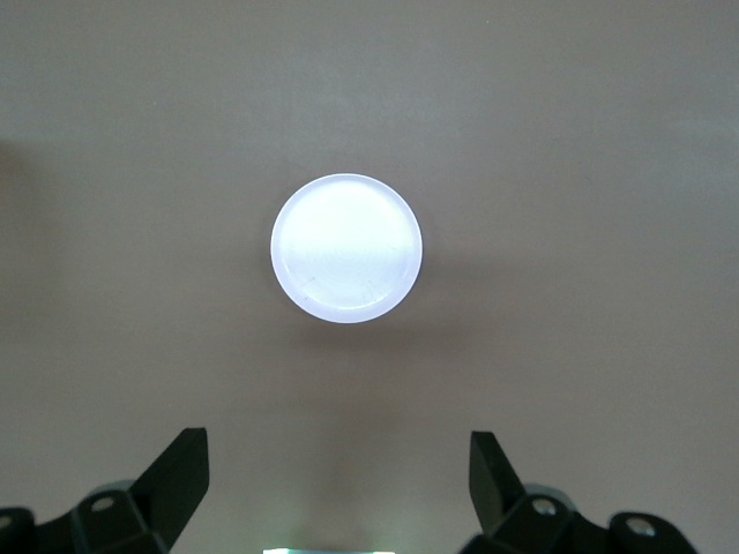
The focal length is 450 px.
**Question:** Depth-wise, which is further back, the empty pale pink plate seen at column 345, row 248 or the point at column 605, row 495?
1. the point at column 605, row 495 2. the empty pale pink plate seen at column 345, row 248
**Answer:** 1

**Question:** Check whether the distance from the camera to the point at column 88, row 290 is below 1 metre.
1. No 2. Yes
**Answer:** 2

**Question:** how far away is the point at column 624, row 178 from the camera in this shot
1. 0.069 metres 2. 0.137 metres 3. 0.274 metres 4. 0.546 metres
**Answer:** 4

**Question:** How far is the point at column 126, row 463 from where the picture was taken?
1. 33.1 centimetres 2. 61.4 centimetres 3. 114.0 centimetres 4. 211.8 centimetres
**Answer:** 2

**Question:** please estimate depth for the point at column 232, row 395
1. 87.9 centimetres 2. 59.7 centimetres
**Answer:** 2

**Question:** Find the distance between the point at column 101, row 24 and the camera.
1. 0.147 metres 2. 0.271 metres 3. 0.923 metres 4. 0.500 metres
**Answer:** 4

